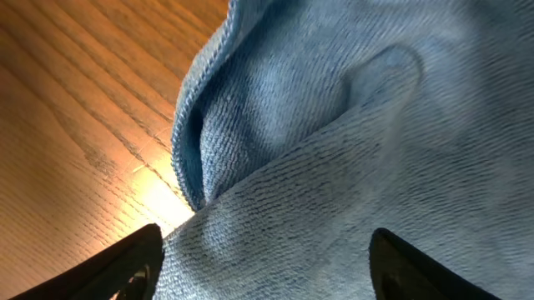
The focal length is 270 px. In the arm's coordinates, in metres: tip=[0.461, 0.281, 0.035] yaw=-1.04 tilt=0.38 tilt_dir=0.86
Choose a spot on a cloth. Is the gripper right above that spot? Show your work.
Cloth: pixel (353, 132)
Where the gripper would land: (269, 231)
Offset right in the picture ≈ 0.033 m
Offset up in the picture ≈ 0.041 m
Picture right, in the arm's axes = (cos(yaw), sin(yaw)) = (cos(-1.04), sin(-1.04)) = (0.506, -0.862)
Picture up, in the arm's axes = (-sin(yaw), cos(yaw)) = (0.862, 0.506)
Move = offset right × picture right + offset up × picture up = 0.033 × (0.506, -0.862) + 0.041 × (0.862, 0.506) = (0.052, -0.008) m
Target = tip + move = (0.461, 0.281) + (0.052, -0.008) = (0.513, 0.273) m
Distance to move = √(0.052² + (-0.008)²) = 0.053 m
Lined up (within 0.02 m)? 0.053 ≥ 0.02, so no
